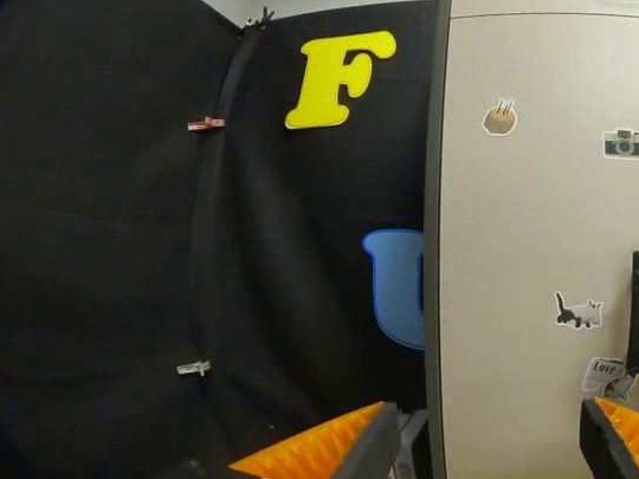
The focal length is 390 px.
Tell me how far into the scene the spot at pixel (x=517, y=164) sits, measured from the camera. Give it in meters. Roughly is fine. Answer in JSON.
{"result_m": 0.35}
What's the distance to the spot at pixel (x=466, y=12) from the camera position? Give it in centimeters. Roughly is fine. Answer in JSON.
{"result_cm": 38}
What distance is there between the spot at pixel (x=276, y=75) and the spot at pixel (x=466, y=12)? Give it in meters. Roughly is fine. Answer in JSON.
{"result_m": 0.69}
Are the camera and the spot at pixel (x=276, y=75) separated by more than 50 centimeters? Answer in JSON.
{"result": true}
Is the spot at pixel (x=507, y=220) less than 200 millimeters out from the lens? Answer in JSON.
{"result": false}
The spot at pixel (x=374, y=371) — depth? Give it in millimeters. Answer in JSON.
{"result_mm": 895}
